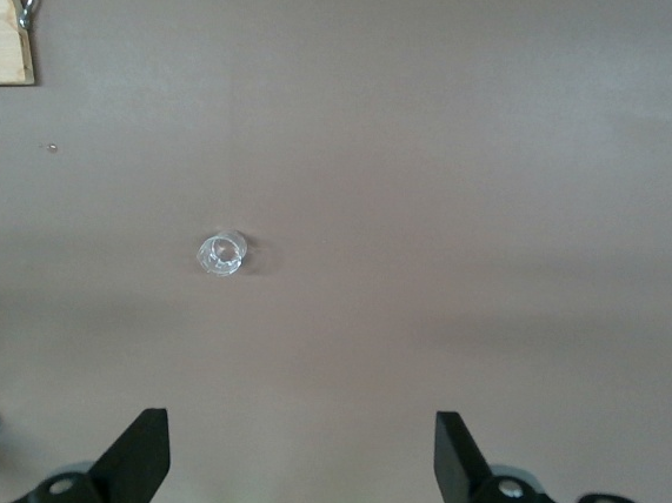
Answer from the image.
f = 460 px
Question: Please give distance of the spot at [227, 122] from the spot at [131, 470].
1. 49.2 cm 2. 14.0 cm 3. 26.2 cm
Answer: 1. 49.2 cm

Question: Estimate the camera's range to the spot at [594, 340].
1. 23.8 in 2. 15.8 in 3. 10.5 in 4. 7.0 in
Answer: 1. 23.8 in

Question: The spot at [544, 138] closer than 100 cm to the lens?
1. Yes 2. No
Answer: 1. Yes

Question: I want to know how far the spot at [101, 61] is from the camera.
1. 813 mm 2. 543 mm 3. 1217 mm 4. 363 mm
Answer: 2. 543 mm

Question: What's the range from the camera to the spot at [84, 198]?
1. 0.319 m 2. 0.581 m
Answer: 2. 0.581 m

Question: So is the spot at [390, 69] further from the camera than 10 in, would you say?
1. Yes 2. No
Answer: 1. Yes

